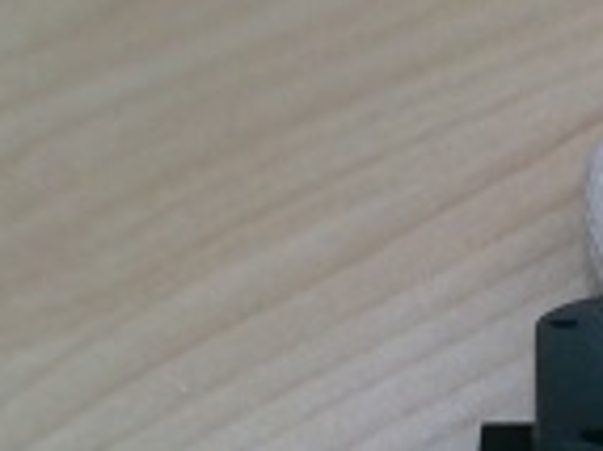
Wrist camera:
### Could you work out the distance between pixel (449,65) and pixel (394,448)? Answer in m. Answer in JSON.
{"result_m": 0.085}

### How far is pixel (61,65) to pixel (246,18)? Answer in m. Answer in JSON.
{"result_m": 0.039}

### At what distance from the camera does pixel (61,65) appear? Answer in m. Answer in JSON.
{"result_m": 0.210}

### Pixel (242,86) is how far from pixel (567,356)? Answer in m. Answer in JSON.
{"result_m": 0.116}

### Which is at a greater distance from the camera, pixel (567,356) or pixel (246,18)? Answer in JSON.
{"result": "pixel (246,18)"}

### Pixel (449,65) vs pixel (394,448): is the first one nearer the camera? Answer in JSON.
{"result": false}

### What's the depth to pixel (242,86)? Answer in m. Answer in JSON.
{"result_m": 0.193}

